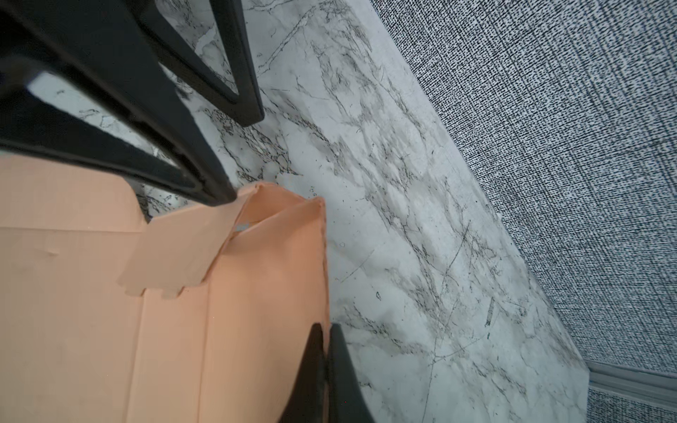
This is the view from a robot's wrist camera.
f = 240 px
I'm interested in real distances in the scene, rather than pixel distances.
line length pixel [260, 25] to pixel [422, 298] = 34.9 cm
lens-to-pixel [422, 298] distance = 28.7 cm
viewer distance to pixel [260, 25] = 26.4 cm
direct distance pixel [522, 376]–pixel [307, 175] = 42.1 cm
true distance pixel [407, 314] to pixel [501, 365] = 18.8 cm
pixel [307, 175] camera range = 24.8 cm
